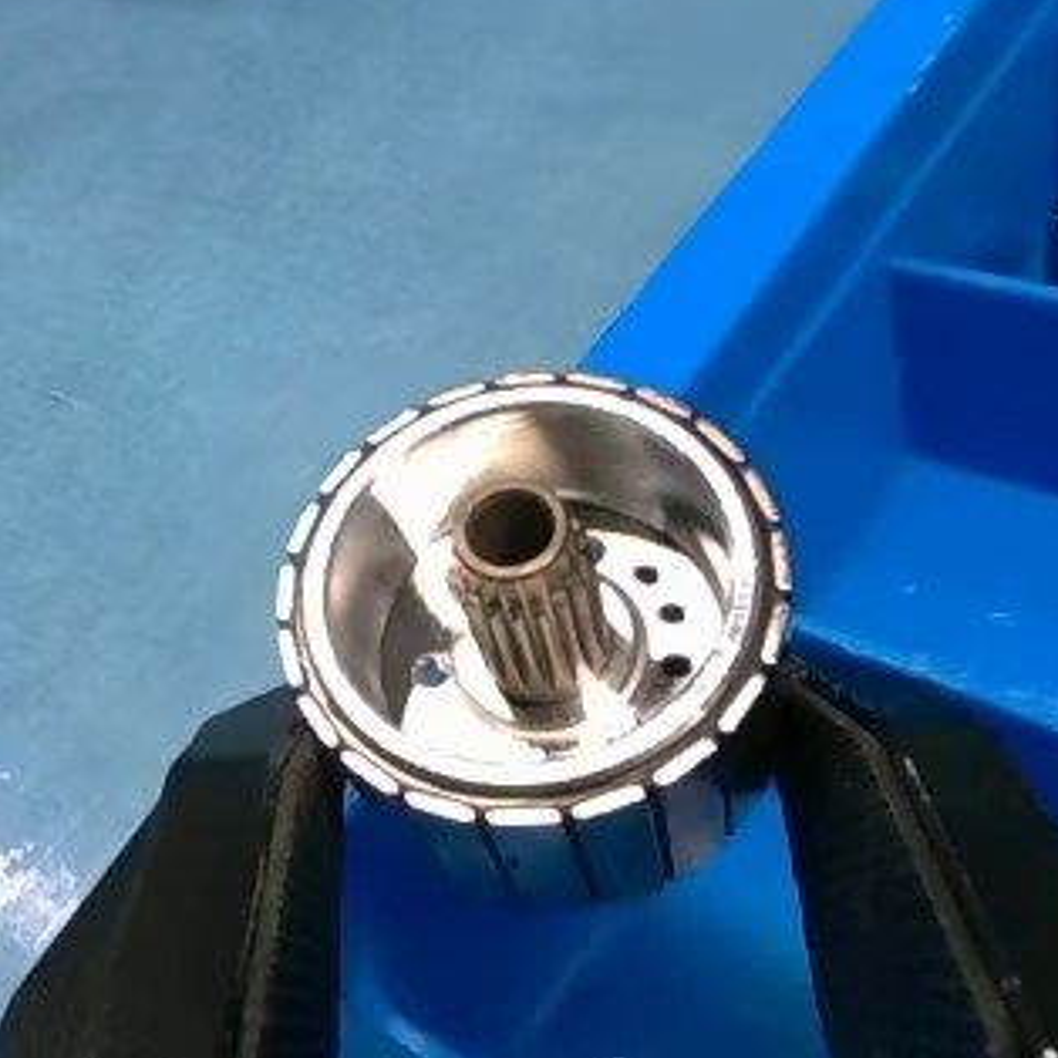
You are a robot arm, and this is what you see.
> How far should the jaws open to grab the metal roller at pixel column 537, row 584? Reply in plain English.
About 3.6 cm, judging by the image.
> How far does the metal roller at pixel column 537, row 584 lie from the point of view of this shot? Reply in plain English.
Roughly 9.2 cm from the viewpoint.
